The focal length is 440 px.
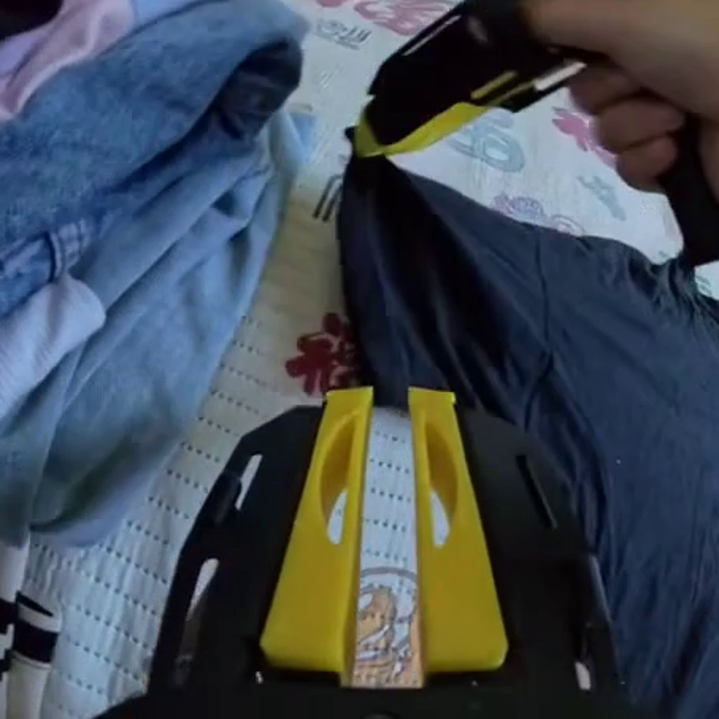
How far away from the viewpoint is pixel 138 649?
5.75 inches

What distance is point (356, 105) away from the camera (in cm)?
33.4

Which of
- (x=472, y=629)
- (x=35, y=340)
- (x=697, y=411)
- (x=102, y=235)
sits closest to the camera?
(x=472, y=629)

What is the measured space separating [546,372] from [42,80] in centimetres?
27.8

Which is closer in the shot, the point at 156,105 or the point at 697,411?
the point at 156,105

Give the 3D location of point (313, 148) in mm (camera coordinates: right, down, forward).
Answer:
(-34, -147, 293)

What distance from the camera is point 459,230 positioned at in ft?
0.93

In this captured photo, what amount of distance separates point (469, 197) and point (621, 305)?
0.481 feet

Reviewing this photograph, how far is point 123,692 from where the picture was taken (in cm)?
13.5

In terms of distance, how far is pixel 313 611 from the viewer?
0.214ft

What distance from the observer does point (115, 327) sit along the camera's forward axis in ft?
0.53

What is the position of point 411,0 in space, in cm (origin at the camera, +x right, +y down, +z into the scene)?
(6.4, -50.8, 51.1)

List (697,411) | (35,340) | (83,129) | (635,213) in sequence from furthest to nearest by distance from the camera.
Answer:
(635,213) → (697,411) → (35,340) → (83,129)

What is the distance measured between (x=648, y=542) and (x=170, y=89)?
0.33 meters

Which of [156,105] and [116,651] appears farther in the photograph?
[116,651]

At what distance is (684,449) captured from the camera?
0.27 meters

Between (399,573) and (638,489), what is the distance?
0.17 m

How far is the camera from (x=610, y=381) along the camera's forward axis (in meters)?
0.27

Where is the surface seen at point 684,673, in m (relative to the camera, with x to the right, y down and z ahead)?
(0.207, 0.202, 0.192)

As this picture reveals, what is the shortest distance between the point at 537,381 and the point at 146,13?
26.2cm

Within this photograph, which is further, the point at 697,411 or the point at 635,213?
the point at 635,213

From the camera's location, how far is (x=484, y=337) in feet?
0.84

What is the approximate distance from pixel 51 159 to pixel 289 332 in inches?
5.76
